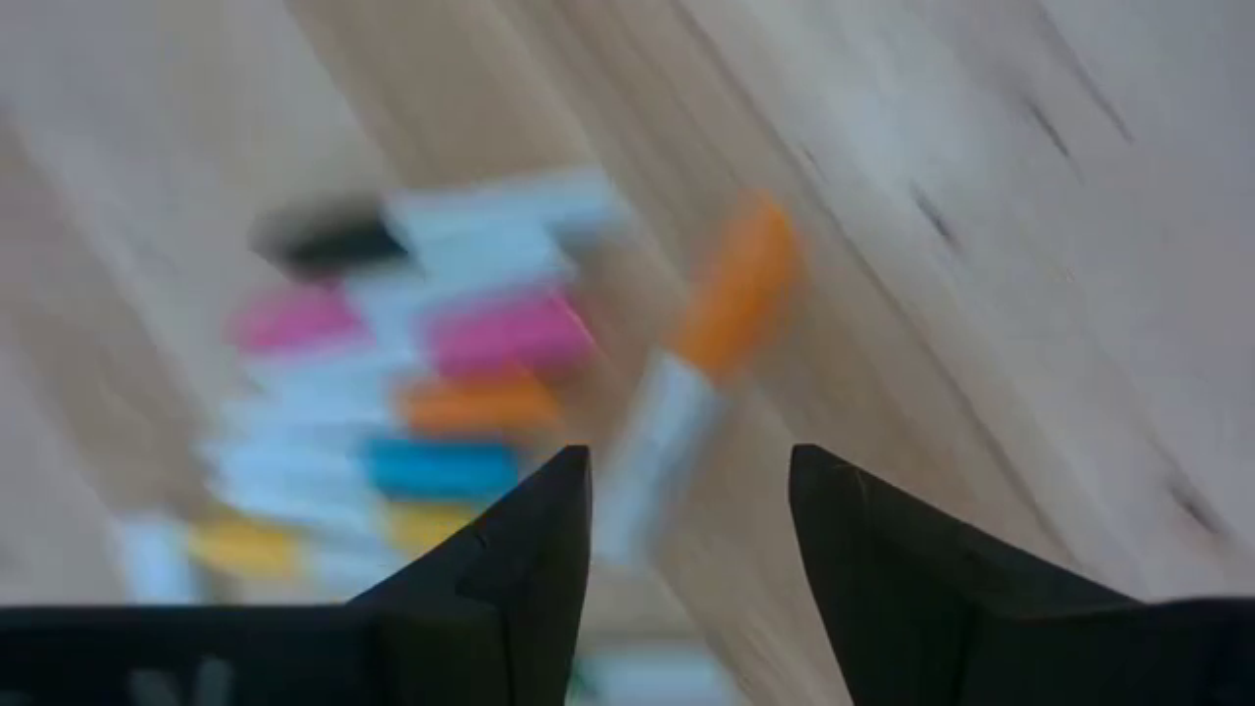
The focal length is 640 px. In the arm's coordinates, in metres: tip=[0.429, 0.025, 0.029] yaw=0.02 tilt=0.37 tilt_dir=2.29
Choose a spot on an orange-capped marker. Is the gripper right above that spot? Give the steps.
Orange-capped marker: at (701, 363)
Going straight down, the gripper lands at: (714, 424)
Error right in the picture ≈ -0.003 m
Error up in the picture ≈ 0.014 m
Picture right, in the arm's axes = (cos(yaw), sin(yaw)) = (cos(0.02), sin(0.02)) = (1.000, 0.020)
Picture up, in the arm's axes = (-sin(yaw), cos(yaw)) = (-0.020, 1.000)
Move = error right × picture right + error up × picture up = -0.003 × (1.000, 0.020) + 0.014 × (-0.020, 1.000) = (-0.003, 0.014) m
Target = tip + move = (0.429, 0.025) + (-0.003, 0.014) = (0.426, 0.039) m
Length of the move = √((-0.003)² + 0.014²) = 0.014 m
Lined up (within 0.02 m)? 0.014 < 0.02, so yes
